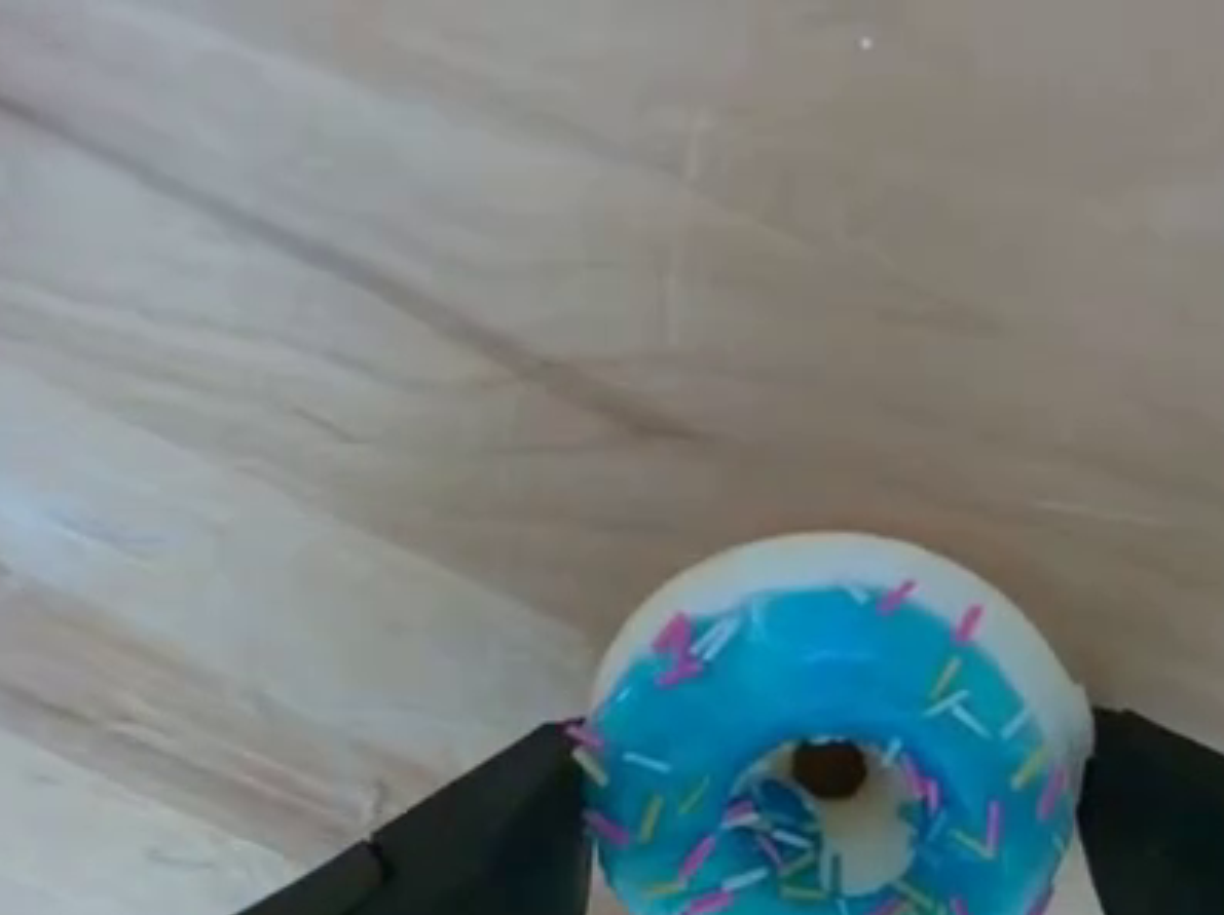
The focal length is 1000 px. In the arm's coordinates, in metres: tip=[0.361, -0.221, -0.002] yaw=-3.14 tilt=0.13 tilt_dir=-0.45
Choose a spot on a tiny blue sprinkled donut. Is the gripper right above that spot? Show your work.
Tiny blue sprinkled donut: pixel (818, 808)
Where the gripper would land: (828, 738)
Offset right in the picture ≈ 0.000 m
Offset up in the picture ≈ -0.004 m
Picture right, in the arm's axes = (cos(yaw), sin(yaw)) = (cos(-3.14), sin(-3.14)) = (-1.000, -0.002)
Picture up, in the arm's axes = (-sin(yaw), cos(yaw)) = (0.002, -1.000)
Move = offset right × picture right + offset up × picture up = 0.000 × (-1.000, -0.002) + (-0.004) × (0.002, -1.000) = (0.000, 0.004) m
New position = tip + move = (0.361, -0.221) + (0.000, 0.004) = (0.361, -0.217) m
Distance to move = √(0.000² + 0.004²) = 0.004 m
Lined up (within 0.02 m)? 0.004 < 0.02, so yes
